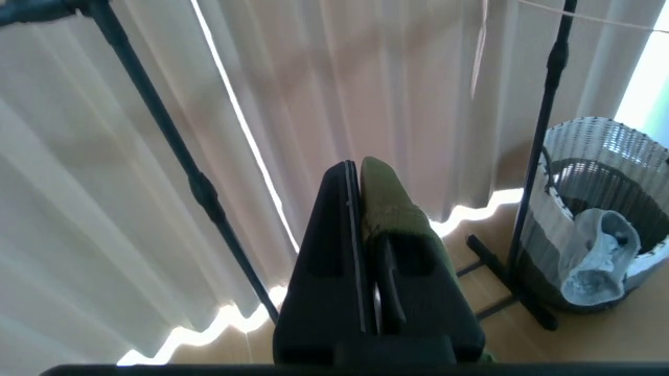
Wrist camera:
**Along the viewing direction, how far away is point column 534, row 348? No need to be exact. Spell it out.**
Thirty-eight inches.

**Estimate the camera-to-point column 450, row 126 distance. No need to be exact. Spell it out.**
Forty inches.

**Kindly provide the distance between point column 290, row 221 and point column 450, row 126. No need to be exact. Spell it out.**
Twenty-two inches.

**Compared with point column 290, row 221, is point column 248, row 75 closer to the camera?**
Yes.

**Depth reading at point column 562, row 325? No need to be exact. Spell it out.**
Thirty-nine inches.

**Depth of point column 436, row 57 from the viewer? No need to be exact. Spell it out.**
Thirty-four inches.

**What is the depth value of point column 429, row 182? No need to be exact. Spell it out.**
Forty-five inches.

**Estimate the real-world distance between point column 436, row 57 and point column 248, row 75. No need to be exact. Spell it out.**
Nineteen inches.

